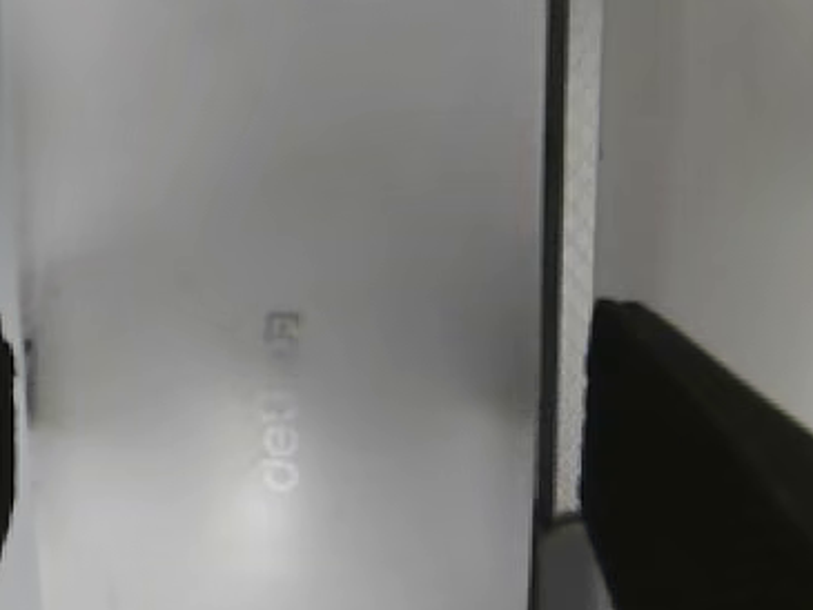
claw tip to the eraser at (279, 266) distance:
17mm
